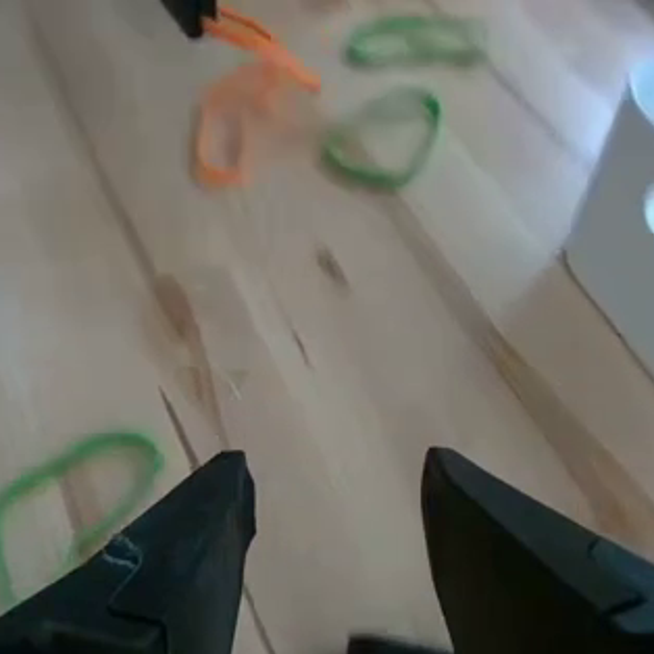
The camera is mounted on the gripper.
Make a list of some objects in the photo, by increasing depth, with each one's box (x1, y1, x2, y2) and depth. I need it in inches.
green rubber band: [321, 87, 442, 192], 13.2 in
green rubber band: [344, 15, 485, 69], 14.3 in

